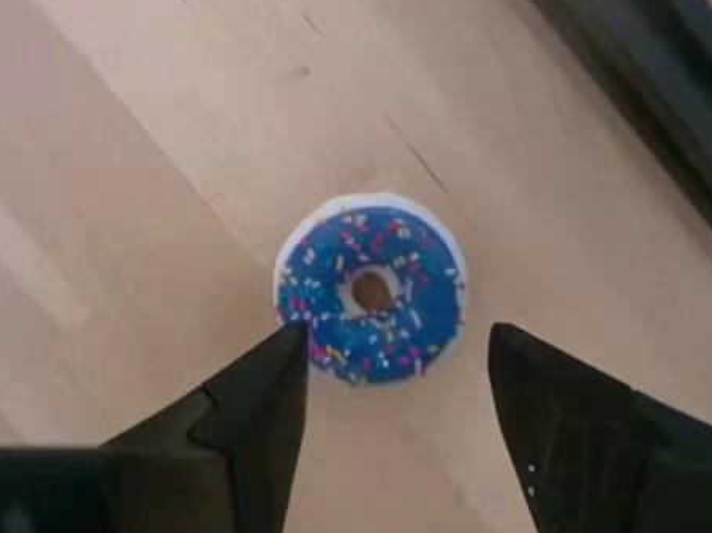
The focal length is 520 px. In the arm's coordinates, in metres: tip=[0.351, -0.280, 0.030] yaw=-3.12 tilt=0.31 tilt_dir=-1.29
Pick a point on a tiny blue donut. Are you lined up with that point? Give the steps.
Tiny blue donut: pixel (371, 234)
Going straight down, the gripper lands at: (399, 342)
Error right in the picture ≈ -0.006 m
Error up in the picture ≈ 0.026 m
Picture right, in the arm's axes = (cos(yaw), sin(yaw)) = (cos(-3.12), sin(-3.12)) = (-1.000, -0.022)
Picture up, in the arm's axes = (-sin(yaw), cos(yaw)) = (0.022, -1.000)
Move = error right * picture right + error up * picture up = -0.006 * (-1.000, -0.022) + 0.026 * (0.022, -1.000) = (0.007, -0.026) m
New position = tip + move = (0.351, -0.280) + (0.007, -0.026) = (0.358, -0.306) m
Distance to move = sqrt(0.007^2 + (-0.026)^2) = 0.027 m
Lined up (within 0.02 m)? 0.027 >= 0.02, so no
